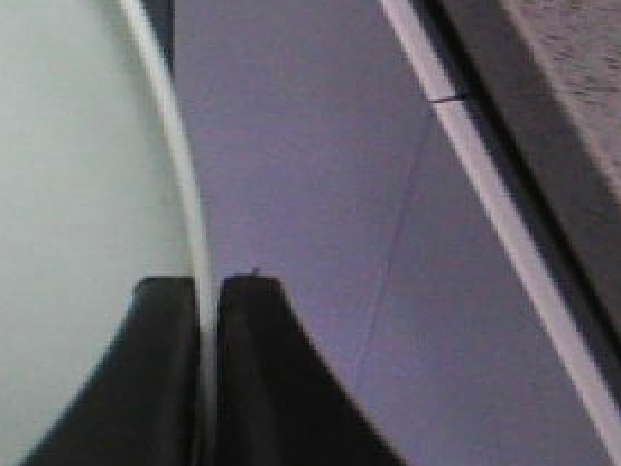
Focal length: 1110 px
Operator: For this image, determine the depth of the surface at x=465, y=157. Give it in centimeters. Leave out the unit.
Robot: 40.2
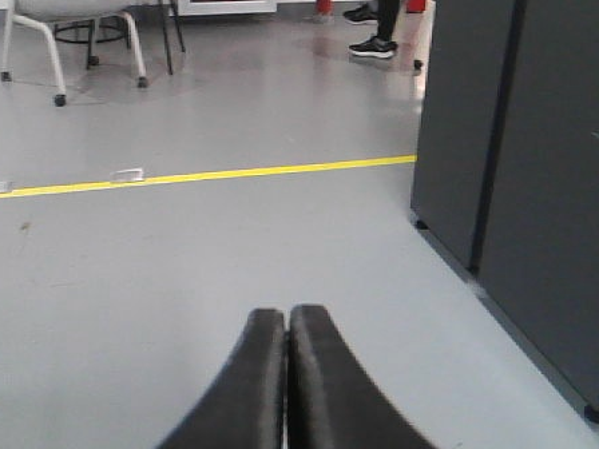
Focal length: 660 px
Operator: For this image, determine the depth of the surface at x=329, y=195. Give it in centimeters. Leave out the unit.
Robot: 212.1
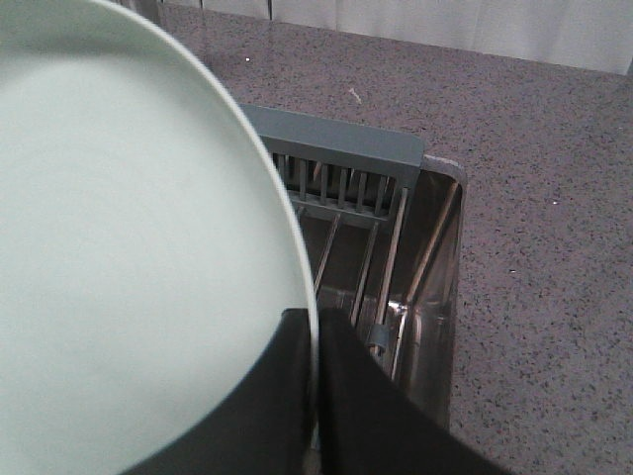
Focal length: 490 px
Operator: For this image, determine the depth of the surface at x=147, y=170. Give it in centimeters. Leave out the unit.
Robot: 14.6
